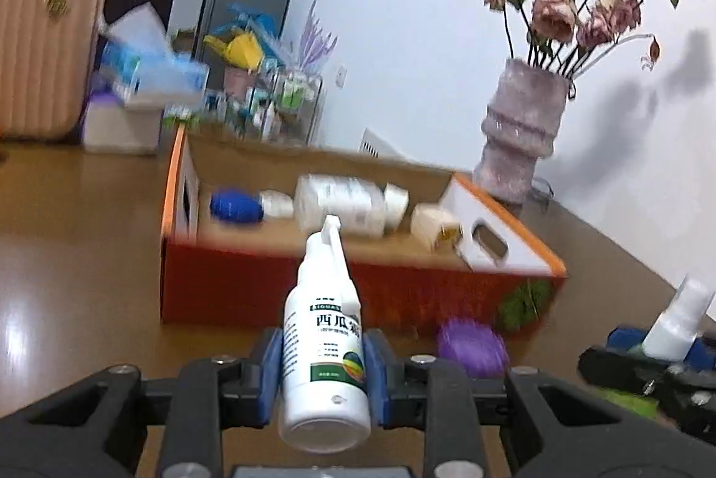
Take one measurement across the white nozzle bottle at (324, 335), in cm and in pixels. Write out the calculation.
True size ≈ 2.5 cm
Edge pixels: (283, 335), (361, 335)
Size in the image = 361 − 283 = 78 px
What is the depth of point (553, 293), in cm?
36.4
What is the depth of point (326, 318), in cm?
15.0
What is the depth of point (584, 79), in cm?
81.6
